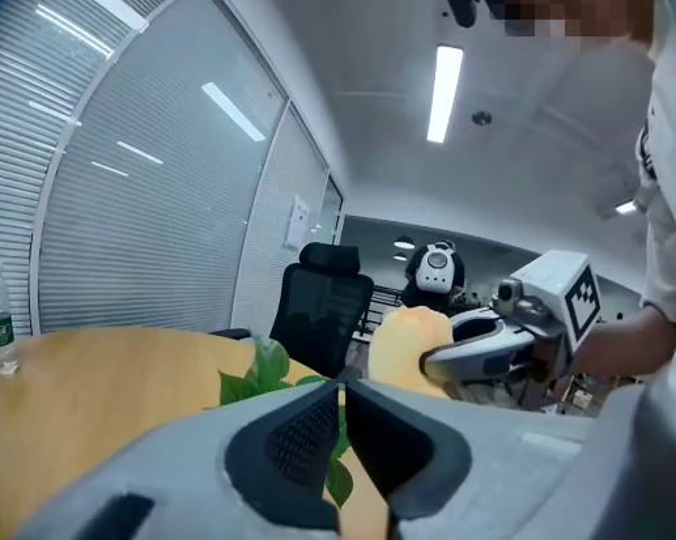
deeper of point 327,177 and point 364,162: point 364,162
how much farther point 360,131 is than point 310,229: 1.5 ft
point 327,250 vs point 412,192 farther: point 412,192
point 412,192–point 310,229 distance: 6.7 ft
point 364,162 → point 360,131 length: 2.4 ft
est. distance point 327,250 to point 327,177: 5.9 ft
